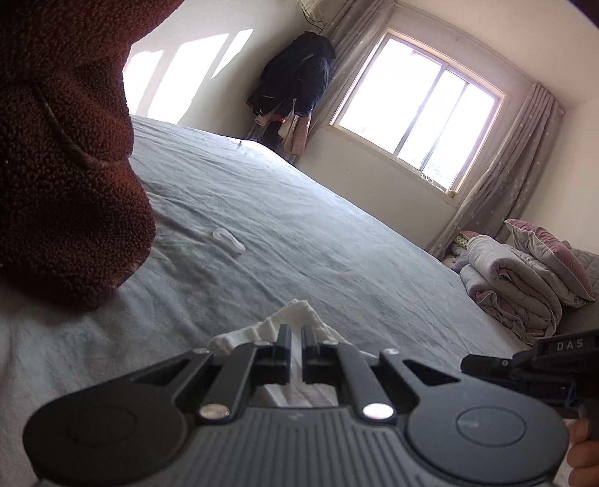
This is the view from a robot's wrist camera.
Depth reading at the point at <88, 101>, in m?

0.138 m.

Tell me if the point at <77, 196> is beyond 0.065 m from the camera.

Yes.

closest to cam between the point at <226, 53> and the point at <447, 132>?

The point at <226, 53>.

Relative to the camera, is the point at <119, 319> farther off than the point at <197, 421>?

Yes.

